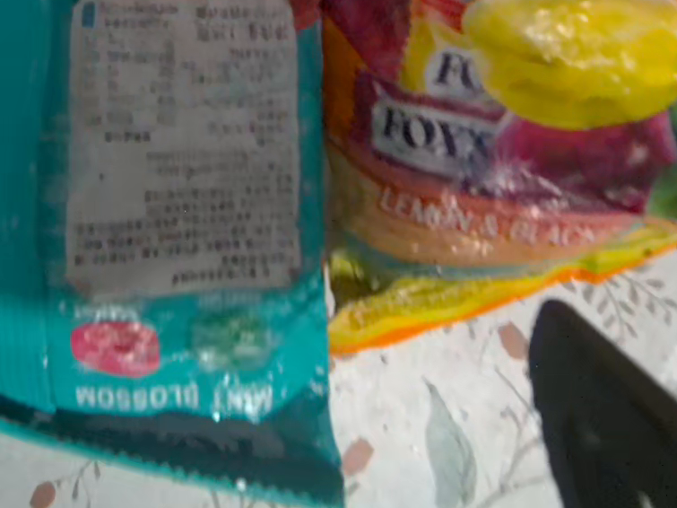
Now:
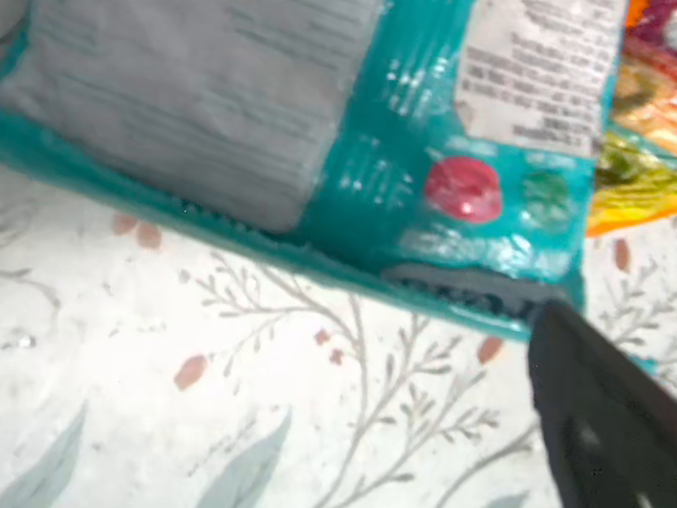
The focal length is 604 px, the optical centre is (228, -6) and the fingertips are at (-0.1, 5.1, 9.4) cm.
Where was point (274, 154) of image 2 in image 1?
out of view
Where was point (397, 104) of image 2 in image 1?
[18, 291]
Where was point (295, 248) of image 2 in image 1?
out of view
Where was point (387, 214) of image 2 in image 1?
[50, 379]
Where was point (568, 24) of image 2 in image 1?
[224, 161]
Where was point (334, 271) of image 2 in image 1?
[22, 432]
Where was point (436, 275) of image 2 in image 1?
[132, 424]
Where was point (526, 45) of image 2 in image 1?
[174, 196]
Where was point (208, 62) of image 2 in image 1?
out of view
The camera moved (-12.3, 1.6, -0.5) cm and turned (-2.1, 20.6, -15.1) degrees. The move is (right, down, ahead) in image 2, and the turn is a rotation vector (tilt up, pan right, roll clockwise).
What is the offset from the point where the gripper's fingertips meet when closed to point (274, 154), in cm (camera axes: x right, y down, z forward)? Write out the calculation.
Match in image 1: out of view, so can't triangulate
Estimated depth ≈ 10.3 cm
Right of the camera ≈ 0.8 cm
Down from the camera ≈ 2.5 cm
Offset = (right, down, depth) - fingertips = (0.8, 2.5, 10.3) - (-0.1, 5.1, 9.4) = (0.9, -2.6, 0.9) cm
Between the fingers? no
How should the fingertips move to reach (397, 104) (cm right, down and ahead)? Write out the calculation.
Match in image 1: (18, 291)
Lens distortion: small
Without the rotation = (18, 291) rotated by (2.1, -20.6, 15.1) degrees = (-359, 223)
Disparity in x = -359 - 397 = -756 px
Pixels from centre = -359 - 228 = -587 px
Depth = (focal length · move right - pixels from centre · move ahead) / disparity = (604 · (-12.3) - (-587) · (-0.5)) / (-756) = (-7429.2 - 293.5) / (-756) = -7722.7 / (-756) = 10.2 cm
Right of the camera ≈ 2.9 cm
Down from the camera ≈ 1.7 cm
Offset = (right, down, depth) - fingertips = (2.9, 1.7, 10.2) - (-0.1, 5.1, 9.4) = (3.0, -3.4, 0.8) cm
Between the fingers? no
